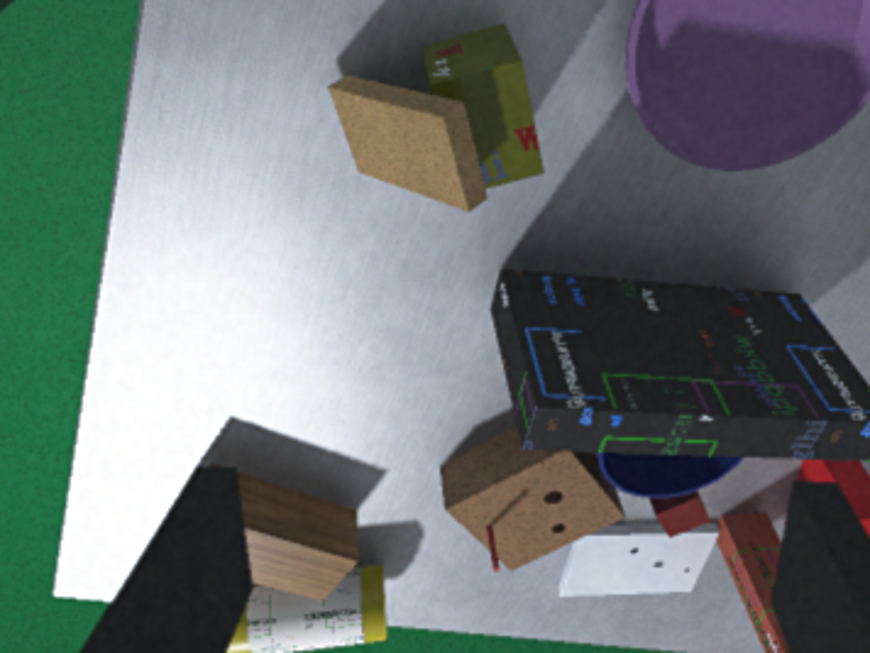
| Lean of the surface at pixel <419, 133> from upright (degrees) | 38 |
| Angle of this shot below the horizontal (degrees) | 51 |
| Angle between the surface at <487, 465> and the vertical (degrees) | 0 |
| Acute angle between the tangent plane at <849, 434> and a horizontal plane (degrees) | 2 |
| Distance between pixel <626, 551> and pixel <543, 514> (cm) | 11.8 |
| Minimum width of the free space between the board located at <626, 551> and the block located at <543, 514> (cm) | 3.5 |
